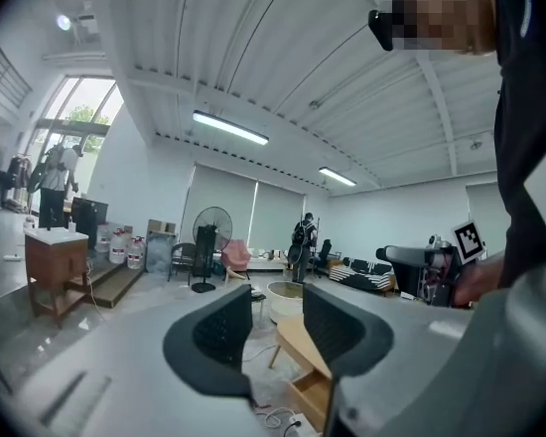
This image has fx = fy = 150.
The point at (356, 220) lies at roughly 4.14 m from the camera.
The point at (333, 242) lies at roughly 4.79 m from the camera.
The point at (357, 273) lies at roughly 3.29 m from the camera.
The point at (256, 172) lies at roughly 3.94 m from the camera.
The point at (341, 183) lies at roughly 4.29 m from the camera.
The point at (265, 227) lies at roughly 4.25 m from the camera.
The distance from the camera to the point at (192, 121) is 2.25 m.
